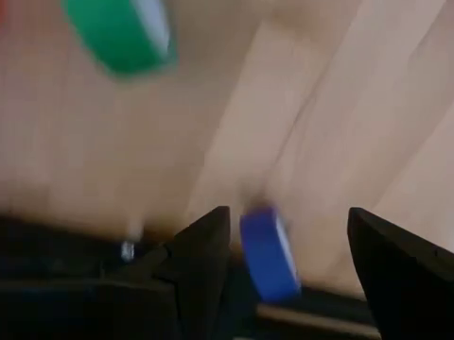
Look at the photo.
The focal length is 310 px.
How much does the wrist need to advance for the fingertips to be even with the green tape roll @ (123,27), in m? About 0.030 m
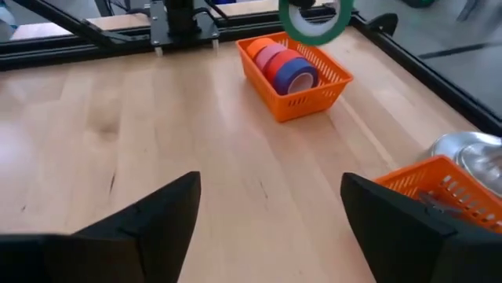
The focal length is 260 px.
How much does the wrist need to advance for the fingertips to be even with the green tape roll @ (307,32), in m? About 0.159 m
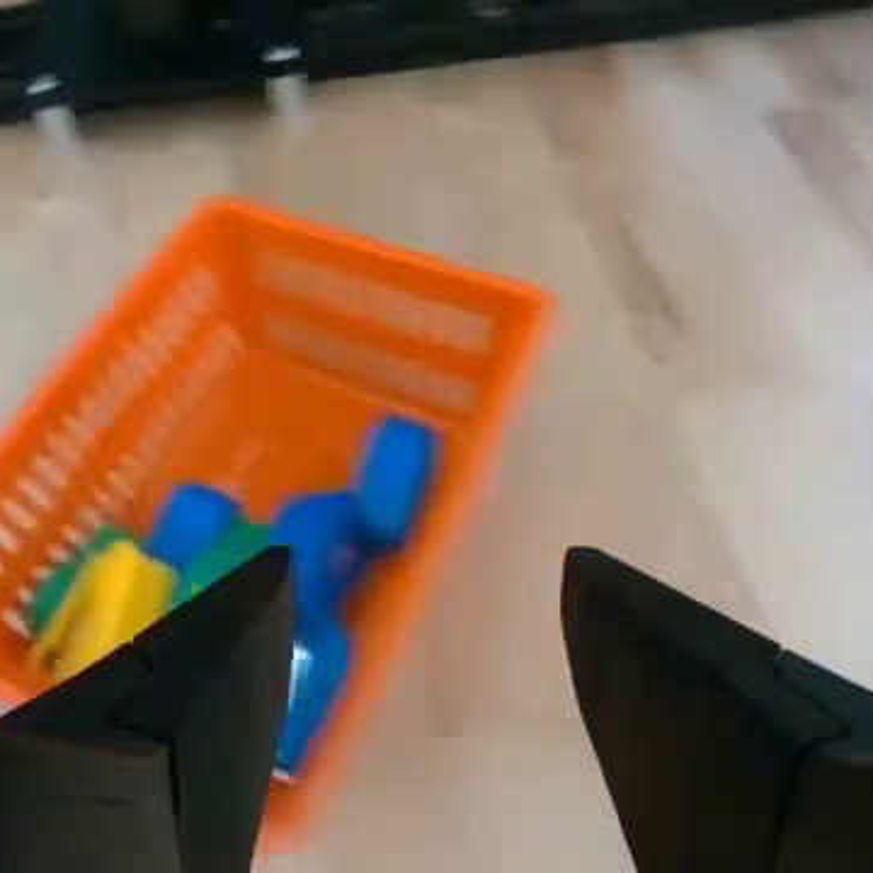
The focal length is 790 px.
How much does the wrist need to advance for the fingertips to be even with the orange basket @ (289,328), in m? About 0.168 m
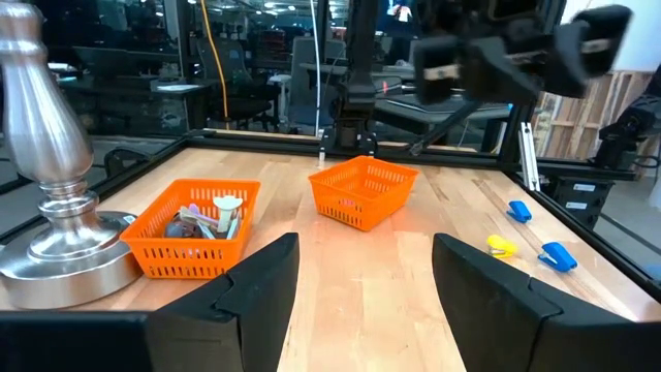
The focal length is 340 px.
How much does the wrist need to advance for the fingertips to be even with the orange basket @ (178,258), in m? About 0.190 m
